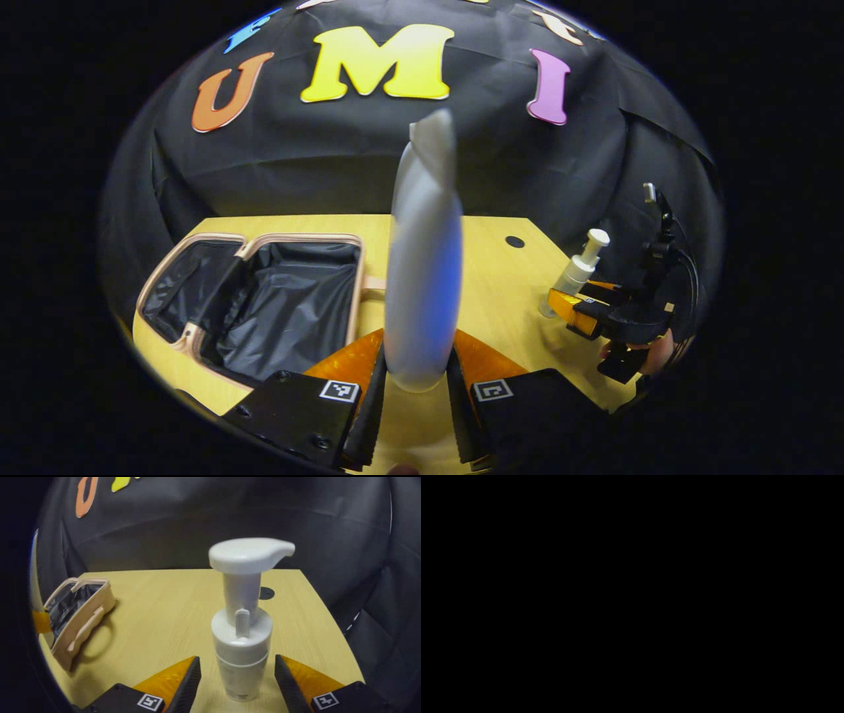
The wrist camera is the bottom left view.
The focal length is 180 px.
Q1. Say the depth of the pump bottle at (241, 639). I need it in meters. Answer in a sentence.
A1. The pump bottle at (241, 639) appears at a camera distance of 0.112 meters.

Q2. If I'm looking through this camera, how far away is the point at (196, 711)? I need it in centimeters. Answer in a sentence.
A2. Looking through the camera, the point at (196, 711) is about 19.8 centimeters away.

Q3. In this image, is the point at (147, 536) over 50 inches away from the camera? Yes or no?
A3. no

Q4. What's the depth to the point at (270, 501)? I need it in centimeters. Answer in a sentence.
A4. The point at (270, 501) appears at a camera distance of 46.3 centimeters.

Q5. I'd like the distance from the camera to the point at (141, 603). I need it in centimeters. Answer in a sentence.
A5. The point at (141, 603) lies at roughly 45.5 centimeters from the camera.

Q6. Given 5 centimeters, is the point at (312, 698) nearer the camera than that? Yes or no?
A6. no

